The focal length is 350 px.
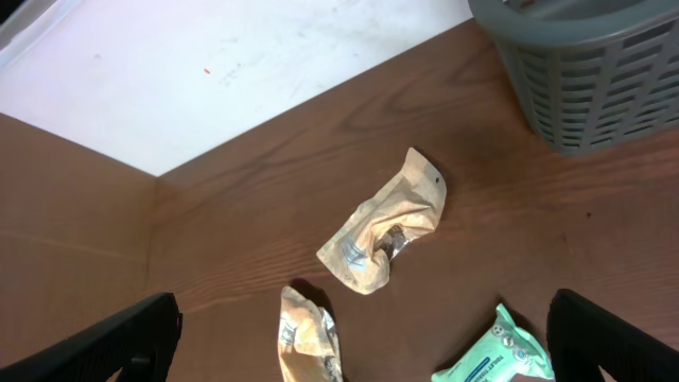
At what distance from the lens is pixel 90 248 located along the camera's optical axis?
0.67 metres

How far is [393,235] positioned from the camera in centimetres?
48.1

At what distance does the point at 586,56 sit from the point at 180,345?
2.363ft

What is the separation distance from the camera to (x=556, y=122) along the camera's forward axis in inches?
13.67

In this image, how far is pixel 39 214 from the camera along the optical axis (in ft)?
2.04

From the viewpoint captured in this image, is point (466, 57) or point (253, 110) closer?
point (466, 57)

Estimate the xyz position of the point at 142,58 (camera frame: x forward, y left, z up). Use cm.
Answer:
(55.8, 32.5, 21.7)

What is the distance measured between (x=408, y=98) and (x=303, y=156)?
8.52 inches

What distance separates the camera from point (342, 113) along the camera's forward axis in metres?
0.64

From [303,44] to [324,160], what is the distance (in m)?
0.20

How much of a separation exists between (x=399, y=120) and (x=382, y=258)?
0.24 m

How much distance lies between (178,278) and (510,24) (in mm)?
709

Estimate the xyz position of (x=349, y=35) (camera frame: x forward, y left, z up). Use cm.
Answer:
(57.2, -1.3, 26.0)

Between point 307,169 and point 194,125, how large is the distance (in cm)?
27.5

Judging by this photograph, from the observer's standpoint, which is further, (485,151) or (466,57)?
(466,57)

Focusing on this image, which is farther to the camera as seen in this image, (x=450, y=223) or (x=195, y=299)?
(x=195, y=299)

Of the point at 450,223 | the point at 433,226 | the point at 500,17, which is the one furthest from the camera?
the point at 450,223

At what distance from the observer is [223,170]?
748 mm

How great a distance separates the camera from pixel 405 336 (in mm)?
453

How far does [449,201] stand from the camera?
1.599 ft

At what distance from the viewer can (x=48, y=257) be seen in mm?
610

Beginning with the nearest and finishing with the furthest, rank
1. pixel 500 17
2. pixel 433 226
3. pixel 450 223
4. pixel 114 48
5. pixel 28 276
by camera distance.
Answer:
pixel 500 17 < pixel 433 226 < pixel 450 223 < pixel 114 48 < pixel 28 276

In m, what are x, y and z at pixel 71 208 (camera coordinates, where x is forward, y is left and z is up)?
(0.669, 0.530, -0.033)
